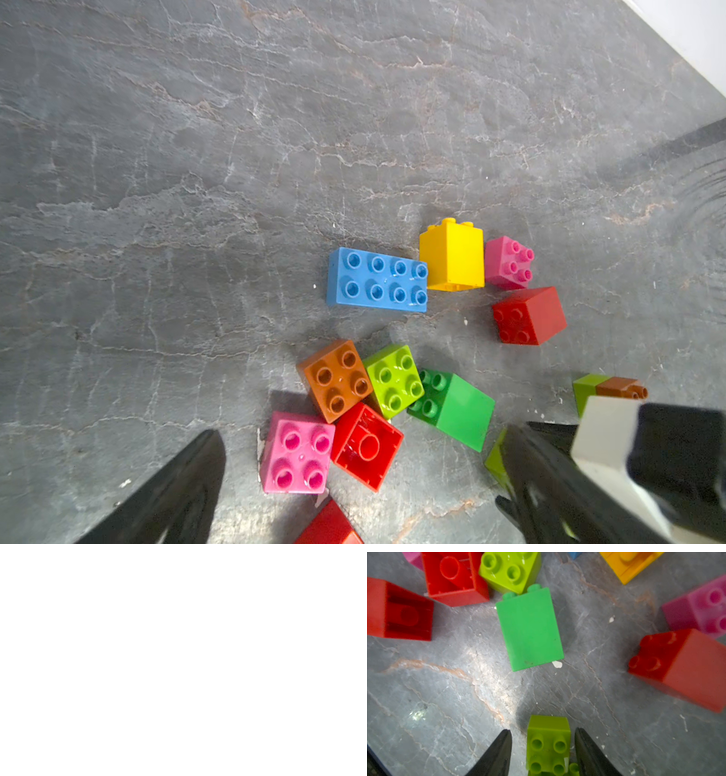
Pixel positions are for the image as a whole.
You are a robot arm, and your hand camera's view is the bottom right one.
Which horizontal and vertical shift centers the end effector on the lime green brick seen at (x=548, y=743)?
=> Shift it 0.4 cm to the right and 0.1 cm down.
